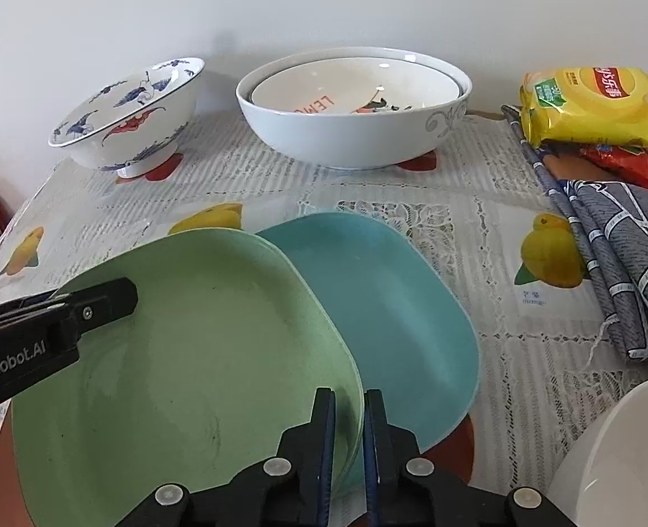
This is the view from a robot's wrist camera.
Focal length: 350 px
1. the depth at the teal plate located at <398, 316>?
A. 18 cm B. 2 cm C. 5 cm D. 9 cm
A.
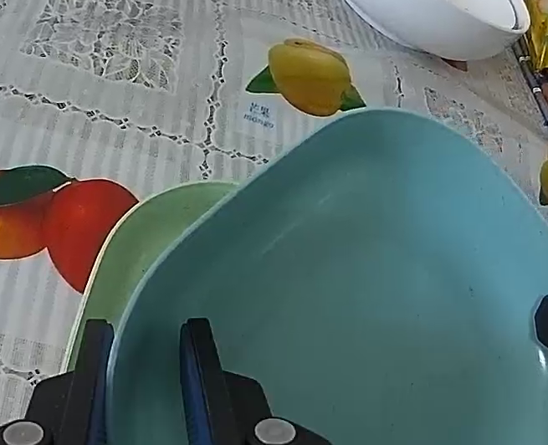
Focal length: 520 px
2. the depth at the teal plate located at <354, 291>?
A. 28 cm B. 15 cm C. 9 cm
B.
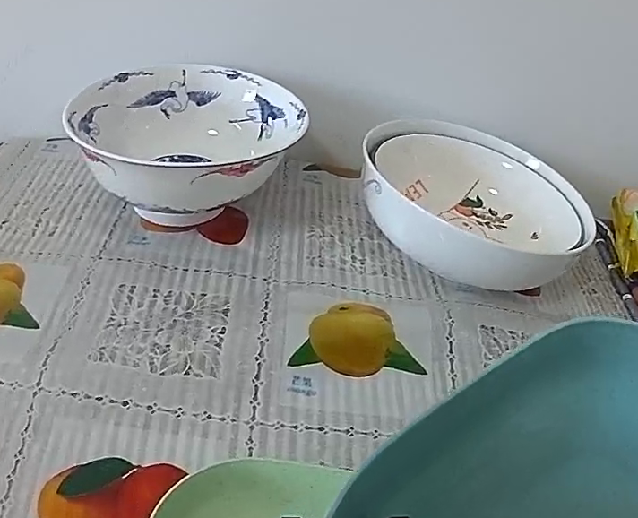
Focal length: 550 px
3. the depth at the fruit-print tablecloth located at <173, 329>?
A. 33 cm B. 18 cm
A.
